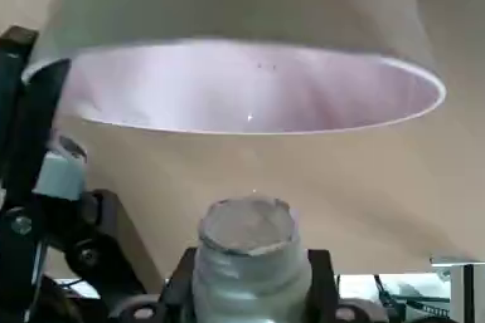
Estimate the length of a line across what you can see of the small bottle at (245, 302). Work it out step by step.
Physical span ~ 2.7 cm
Edge pixels: (194, 302), (305, 302)
Apparent span = 305 - 194 = 111 px
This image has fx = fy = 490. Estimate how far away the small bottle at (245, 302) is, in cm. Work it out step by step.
Depth = focal length * physical span / apparent span = 490 * 2.7 / 111 = 11.9 cm
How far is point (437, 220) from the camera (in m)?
0.49
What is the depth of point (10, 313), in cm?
12.8
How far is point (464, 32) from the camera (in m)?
0.32
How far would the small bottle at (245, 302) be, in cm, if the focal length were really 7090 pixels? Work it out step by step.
Depth = focal length * physical span / apparent span = 7090 * 2.7 / 111 = 172.5 cm
